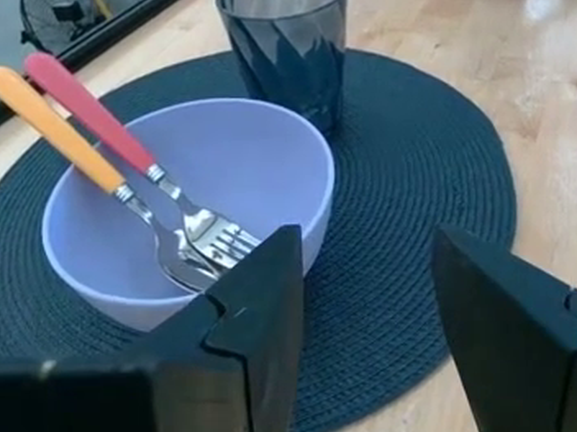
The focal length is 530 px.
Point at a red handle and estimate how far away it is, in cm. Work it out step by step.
Position in the image: (45, 69)
Endpoints: (29, 55), (150, 165)
Size in the image = √((150 - 29)² + (165 - 55)²) = 164 px
Actual size ≈ 9.2 cm
Depth = focal length × actual size / size in the image = 530 × 9.2 / 164 = 29.7 cm
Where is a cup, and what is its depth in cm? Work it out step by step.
Position in the image: (304, 31)
Endpoints: (232, 45), (343, 51)
Size in the image = √((343 - 232)² + (51 - 45)²) = 111 px
Actual size ≈ 7.4 cm
Depth = focal length × actual size / size in the image = 530 × 7.4 / 111 = 35.3 cm
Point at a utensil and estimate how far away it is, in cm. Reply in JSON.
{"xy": [184, 265], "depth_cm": 27.6}
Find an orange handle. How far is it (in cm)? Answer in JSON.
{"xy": [2, 79], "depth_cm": 27.7}
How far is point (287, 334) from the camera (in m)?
0.083
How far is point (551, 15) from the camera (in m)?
0.514
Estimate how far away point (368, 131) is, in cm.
39.9
